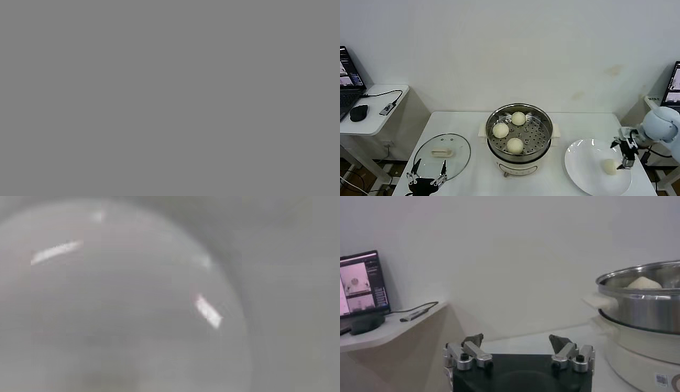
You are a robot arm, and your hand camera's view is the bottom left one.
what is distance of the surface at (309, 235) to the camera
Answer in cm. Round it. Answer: About 46 centimeters.
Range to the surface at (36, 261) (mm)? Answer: It's roughly 330 millimeters from the lens.
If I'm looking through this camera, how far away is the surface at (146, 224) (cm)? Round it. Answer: The surface at (146, 224) sits about 36 centimeters away.
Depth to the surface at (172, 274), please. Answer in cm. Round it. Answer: Approximately 38 centimeters.
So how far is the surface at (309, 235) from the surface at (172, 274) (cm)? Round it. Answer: Just about 18 centimeters.
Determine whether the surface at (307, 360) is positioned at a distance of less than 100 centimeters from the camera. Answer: Yes
